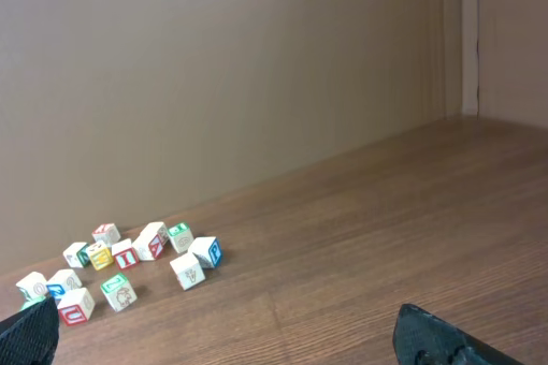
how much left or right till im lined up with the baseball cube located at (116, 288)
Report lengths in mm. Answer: 137 mm to the left.
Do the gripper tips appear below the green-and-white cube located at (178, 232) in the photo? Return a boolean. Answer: True.
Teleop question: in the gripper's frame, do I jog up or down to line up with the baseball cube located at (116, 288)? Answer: Down.
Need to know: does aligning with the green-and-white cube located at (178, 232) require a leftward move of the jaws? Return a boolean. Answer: True
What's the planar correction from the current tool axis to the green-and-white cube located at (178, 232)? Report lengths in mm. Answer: 71 mm to the left / 191 mm down.
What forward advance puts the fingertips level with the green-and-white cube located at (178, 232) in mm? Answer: About 363 mm.
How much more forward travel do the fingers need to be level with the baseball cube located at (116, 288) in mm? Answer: About 269 mm.
